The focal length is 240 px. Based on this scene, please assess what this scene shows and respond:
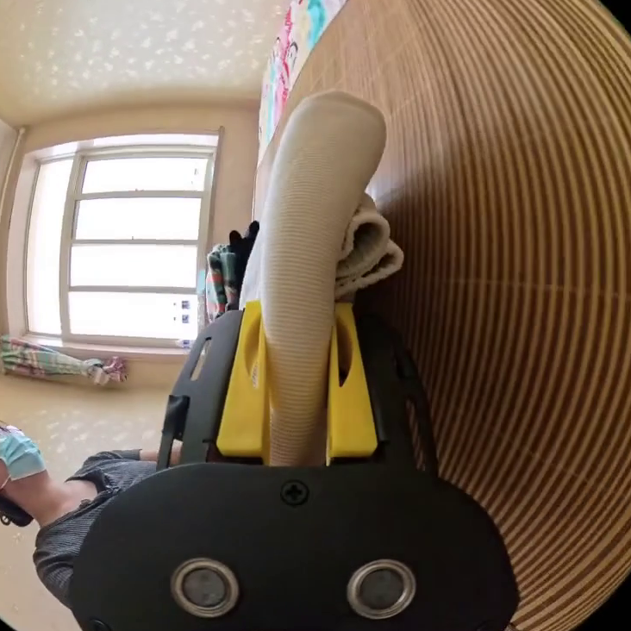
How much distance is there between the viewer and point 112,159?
1.441 meters

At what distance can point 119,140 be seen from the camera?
1312 mm

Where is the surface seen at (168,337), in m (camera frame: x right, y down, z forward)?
(-1.292, 0.202, 1.888)

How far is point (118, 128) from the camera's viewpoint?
1.243 m

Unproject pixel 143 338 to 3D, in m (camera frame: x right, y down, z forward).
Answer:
(-1.510, 0.213, 1.798)

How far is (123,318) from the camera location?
1.735m

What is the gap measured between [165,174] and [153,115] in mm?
564

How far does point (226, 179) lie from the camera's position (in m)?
1.670

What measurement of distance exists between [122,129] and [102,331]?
182.4 cm

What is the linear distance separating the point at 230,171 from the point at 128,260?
117.9 cm

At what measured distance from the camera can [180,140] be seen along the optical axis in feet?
5.142

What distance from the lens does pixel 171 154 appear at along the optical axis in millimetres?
1644

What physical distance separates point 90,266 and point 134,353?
2.965 feet

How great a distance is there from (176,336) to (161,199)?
48.31 inches

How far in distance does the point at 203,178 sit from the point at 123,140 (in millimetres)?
863

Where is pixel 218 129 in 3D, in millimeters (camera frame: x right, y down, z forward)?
(-789, -1559, 1565)

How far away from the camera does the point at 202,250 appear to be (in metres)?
1.829

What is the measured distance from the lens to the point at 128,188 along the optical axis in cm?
157.0
